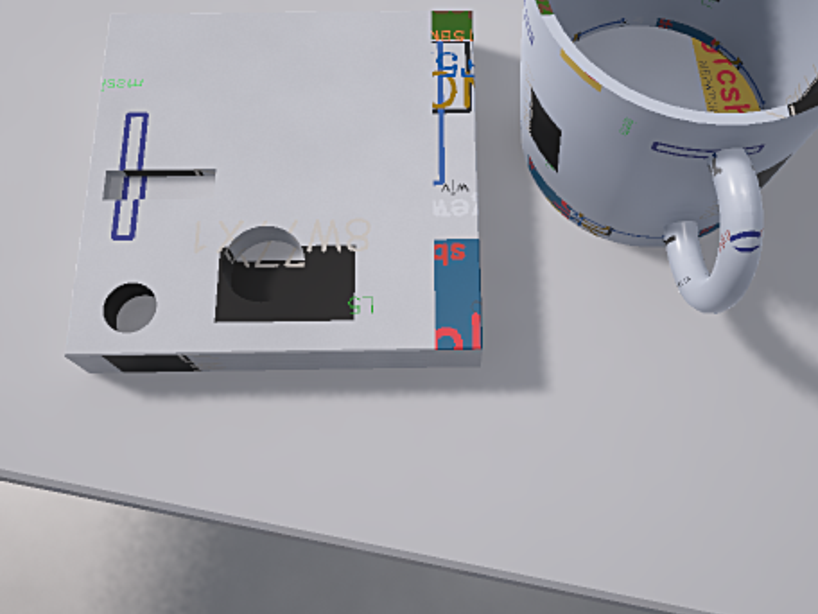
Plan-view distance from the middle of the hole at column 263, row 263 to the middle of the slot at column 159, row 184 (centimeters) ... 4.2
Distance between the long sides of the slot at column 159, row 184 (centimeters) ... 1.0
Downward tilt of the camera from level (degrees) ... 71
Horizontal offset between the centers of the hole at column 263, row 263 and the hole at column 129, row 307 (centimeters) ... 4.0
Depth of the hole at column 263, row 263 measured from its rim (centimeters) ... 1.1
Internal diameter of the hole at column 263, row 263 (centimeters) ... 2.4
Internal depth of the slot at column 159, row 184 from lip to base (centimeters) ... 0.4
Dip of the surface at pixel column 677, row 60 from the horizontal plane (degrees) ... 0
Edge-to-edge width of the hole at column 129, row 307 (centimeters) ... 1.5
